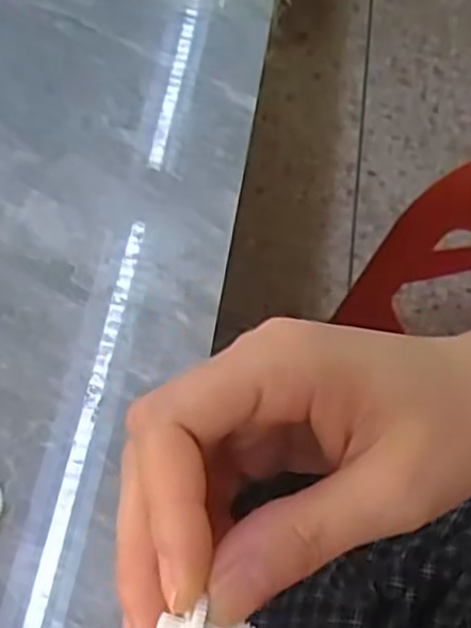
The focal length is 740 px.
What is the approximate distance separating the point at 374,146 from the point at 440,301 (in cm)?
35.4

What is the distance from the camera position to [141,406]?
185 millimetres

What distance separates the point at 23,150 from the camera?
1.087 feet

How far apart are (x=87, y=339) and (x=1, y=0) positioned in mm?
209

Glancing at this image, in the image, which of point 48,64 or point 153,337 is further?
point 48,64

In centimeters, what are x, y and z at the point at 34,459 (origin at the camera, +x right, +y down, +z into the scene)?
(-7.1, 5.2, 26.0)

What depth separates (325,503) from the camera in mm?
191

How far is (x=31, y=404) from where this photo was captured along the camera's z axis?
270mm

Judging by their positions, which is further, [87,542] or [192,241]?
[192,241]

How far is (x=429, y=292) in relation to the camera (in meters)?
1.254

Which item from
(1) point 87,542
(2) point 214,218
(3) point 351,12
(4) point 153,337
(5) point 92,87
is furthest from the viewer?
(3) point 351,12

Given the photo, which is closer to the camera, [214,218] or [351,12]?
[214,218]

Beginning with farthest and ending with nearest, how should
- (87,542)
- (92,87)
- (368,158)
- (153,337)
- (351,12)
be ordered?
1. (351,12)
2. (368,158)
3. (92,87)
4. (153,337)
5. (87,542)

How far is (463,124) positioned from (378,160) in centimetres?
21.4

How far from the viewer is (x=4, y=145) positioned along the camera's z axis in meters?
0.333

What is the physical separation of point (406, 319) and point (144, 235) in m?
0.992

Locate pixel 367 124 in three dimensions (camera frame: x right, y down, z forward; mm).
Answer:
(252, -365, 1451)

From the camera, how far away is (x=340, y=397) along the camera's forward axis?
0.198 metres

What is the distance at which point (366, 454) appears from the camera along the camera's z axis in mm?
200

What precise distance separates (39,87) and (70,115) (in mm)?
25

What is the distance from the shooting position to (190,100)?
0.356 meters

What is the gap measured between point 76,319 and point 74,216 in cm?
5.1

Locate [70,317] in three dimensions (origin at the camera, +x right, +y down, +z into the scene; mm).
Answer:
(-65, 1, 290)
